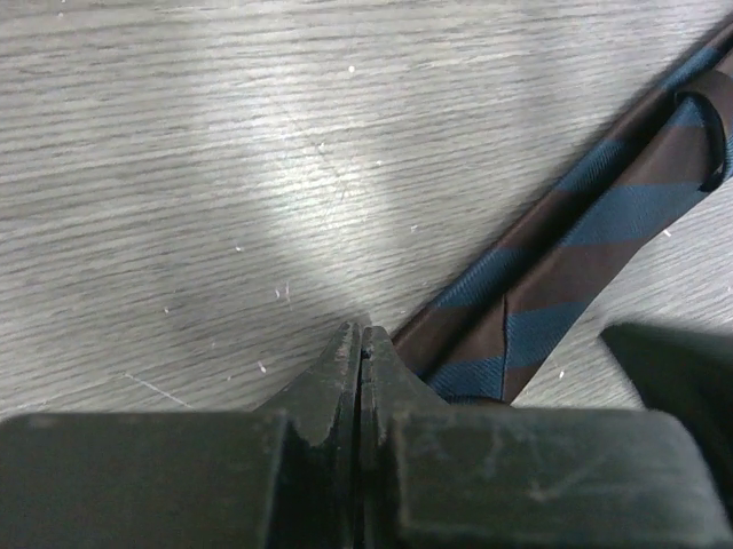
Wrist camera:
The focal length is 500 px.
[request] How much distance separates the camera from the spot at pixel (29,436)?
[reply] Maybe 3.3cm.
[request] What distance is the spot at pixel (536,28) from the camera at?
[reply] The camera is 13.8cm from the spot at pixel (536,28).
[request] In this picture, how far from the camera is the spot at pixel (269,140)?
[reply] I'd estimate 11.4cm.
